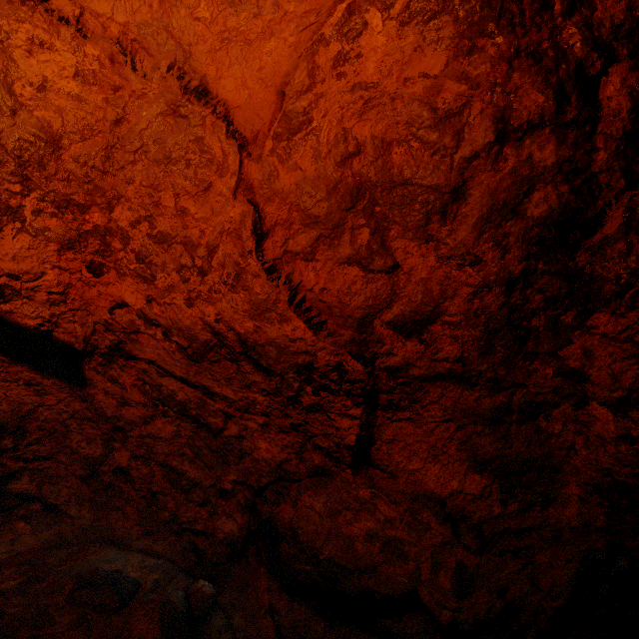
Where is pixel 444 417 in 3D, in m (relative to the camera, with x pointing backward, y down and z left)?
(-1.37, 0.42, -0.54)

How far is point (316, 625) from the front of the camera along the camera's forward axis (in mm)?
1535

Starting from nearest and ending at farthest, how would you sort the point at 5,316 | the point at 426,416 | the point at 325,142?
the point at 325,142
the point at 426,416
the point at 5,316

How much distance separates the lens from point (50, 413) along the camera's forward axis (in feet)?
6.02

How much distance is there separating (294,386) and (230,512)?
38.2 inches

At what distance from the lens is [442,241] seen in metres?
1.23

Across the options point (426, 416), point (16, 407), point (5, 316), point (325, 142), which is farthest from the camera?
point (16, 407)

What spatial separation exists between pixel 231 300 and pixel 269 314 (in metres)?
0.20

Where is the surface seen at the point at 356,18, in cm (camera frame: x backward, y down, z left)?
(-121, -114, -14)

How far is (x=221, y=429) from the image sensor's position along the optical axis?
174cm

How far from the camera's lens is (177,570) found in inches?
75.1

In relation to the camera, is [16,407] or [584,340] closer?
[584,340]

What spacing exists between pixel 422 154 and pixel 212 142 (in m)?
0.91

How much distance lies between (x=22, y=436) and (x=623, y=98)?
3193 mm

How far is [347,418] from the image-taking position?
1456mm

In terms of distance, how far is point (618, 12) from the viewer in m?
1.09

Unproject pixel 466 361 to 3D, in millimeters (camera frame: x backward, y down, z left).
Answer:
(-1316, 175, -607)

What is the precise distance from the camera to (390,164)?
1223mm

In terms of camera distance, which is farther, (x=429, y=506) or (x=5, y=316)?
(x=5, y=316)

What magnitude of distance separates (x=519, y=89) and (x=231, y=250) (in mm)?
1216

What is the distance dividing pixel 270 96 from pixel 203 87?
355 millimetres

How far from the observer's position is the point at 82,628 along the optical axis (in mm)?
1560

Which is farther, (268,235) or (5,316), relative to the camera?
(5,316)
